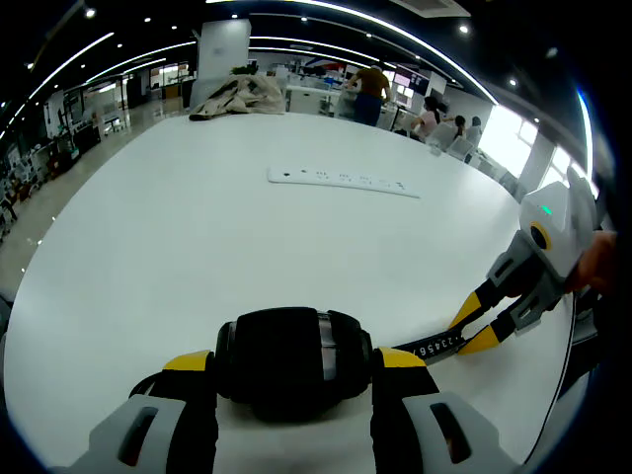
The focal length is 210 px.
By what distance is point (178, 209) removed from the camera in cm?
23.8

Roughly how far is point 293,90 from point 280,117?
98.27 inches

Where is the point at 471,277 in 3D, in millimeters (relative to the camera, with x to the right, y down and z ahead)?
(252, 42, 239)

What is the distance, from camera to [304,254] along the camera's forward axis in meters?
0.220

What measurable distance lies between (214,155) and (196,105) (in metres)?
0.723

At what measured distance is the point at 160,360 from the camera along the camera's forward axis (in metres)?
0.121

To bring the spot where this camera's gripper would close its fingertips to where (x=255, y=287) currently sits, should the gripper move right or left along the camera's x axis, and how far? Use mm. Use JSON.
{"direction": "left", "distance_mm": 47}

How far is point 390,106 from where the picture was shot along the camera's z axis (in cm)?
268.3

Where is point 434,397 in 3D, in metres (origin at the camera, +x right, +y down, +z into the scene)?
(0.050, 0.057, 0.054)

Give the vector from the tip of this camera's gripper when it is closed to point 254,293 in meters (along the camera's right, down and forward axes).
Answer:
(-0.047, -0.020, 0.064)

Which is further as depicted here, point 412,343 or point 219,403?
point 412,343

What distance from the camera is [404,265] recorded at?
0.232m

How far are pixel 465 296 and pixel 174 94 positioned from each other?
6376 mm

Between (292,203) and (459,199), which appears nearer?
(292,203)

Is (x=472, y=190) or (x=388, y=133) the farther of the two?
(x=388, y=133)

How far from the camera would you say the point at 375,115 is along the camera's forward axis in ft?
7.728

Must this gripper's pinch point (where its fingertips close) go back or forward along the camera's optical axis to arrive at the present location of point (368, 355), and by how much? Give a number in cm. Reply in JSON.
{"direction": "back", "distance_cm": 2.8}

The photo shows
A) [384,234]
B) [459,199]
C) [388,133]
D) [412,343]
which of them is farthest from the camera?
[388,133]

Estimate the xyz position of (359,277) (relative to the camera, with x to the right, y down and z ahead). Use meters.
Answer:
(0.058, 0.029, 0.209)

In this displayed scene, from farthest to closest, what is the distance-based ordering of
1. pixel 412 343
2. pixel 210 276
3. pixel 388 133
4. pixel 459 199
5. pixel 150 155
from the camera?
pixel 388 133 → pixel 459 199 → pixel 150 155 → pixel 210 276 → pixel 412 343

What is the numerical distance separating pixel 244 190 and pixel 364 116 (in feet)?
9.512

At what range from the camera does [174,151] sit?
363 mm

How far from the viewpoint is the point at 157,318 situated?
0.143m

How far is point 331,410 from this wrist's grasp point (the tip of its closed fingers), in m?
0.062

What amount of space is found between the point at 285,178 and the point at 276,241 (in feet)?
0.469

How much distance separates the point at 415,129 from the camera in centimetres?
228.5

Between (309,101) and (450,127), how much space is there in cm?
209.7
